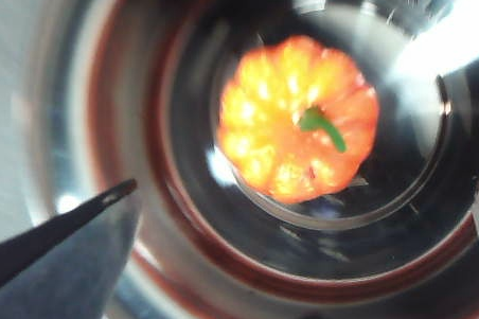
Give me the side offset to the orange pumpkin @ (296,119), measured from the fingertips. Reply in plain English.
About 0.5 centimetres left, I think.
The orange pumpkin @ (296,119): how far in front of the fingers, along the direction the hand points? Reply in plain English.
About 7.4 centimetres along the axis.
